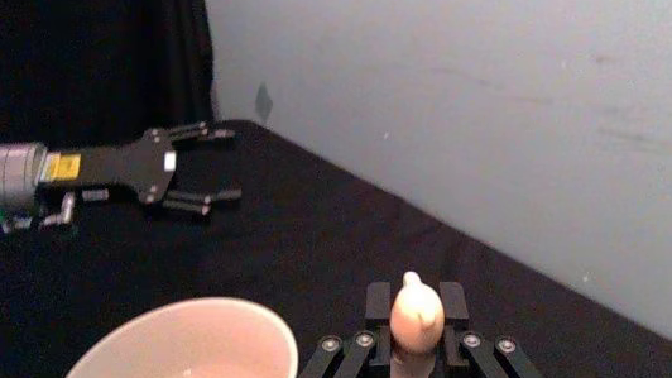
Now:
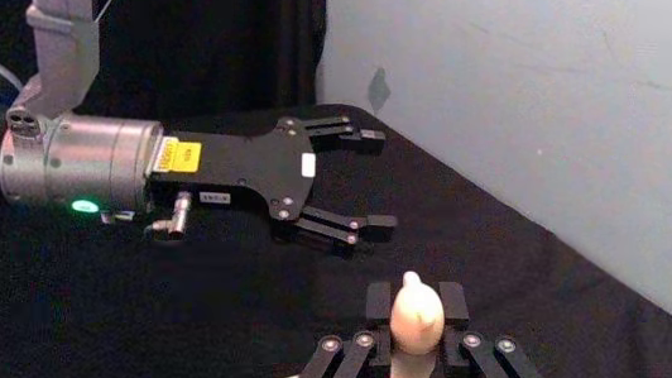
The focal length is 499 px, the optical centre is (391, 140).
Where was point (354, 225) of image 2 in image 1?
[207, 200]
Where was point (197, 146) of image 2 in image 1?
[77, 157]
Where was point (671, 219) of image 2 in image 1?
[475, 172]
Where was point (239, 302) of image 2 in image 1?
[136, 287]
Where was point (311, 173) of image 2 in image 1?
[172, 167]
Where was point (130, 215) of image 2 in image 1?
[28, 221]
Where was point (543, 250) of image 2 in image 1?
[394, 213]
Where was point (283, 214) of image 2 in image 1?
[149, 199]
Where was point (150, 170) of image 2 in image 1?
[38, 180]
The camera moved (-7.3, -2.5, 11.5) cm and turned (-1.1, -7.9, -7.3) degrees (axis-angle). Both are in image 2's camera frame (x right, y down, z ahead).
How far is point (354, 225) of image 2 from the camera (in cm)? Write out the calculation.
Match in image 1: (207, 200)
Lens distortion: small
Without the rotation = (207, 200) rotated by (1.1, 7.9, 7.3) degrees = (277, 170)
Parallax in x = 277 − 354 = -77 px
Pixels from centre = 277 − 391 = -114 px
Depth = (focal length × move right − pixels from centre × move ahead) ÷ parallax = (499 × (-7.3) − (-114) × 11.5) ÷ (-77) = (-3642.7 − (-1311)) ÷ (-77) = -2331.7 ÷ (-77) = 30.3 cm
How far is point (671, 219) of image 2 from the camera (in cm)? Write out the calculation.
Match in image 1: (475, 172)
Lens distortion: small
Without the rotation = (475, 172) rotated by (1.1, 7.9, 7.3) degrees = (543, 179)
Parallax in x = 543 − 671 = -128 px
Pixels from centre = 543 − 391 = 152 px
Depth = (focal length × move right − pixels from centre × move ahead) ÷ parallax = (499 × (-7.3) − 152 × 11.5) ÷ (-128) = (-3642.7 − 1748) ÷ (-128) = -5390.7 ÷ (-128) = 42.1 cm
